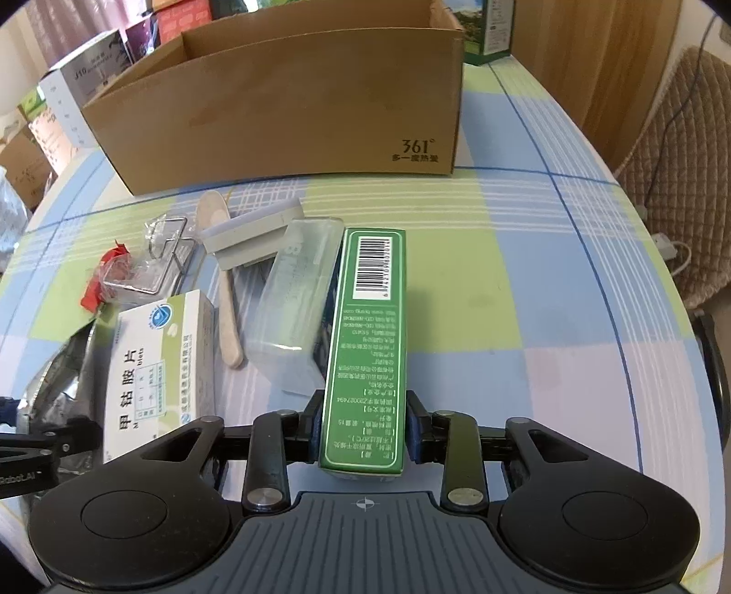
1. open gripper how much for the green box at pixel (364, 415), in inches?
Roughly 1.0 in.
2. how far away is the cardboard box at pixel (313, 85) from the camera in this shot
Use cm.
It's roughly 19.8 cm from the lens.
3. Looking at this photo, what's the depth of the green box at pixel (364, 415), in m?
Its depth is about 0.107 m.
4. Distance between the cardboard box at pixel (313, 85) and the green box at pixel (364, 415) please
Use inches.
Close to 8.5 in.
